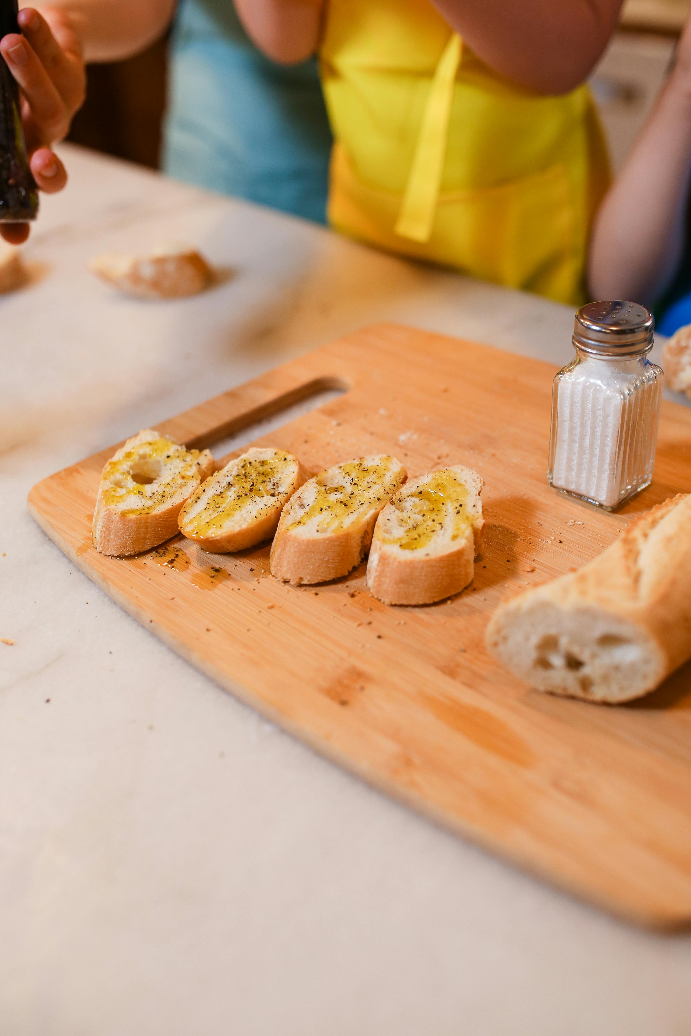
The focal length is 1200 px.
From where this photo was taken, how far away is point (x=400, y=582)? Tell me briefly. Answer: Close to 0.593 m.
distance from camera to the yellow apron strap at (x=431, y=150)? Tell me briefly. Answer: I'd estimate 0.880 m.
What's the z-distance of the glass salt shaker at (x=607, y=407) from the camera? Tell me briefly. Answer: Depth: 0.618 m.
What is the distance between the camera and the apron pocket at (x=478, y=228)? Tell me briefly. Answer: Roughly 0.916 m from the viewpoint.
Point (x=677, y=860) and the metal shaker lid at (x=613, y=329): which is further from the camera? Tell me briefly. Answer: I'd go with the metal shaker lid at (x=613, y=329).
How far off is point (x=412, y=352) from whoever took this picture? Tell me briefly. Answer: It's about 0.797 m away.
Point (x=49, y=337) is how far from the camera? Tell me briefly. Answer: It's roughly 0.863 m from the lens.
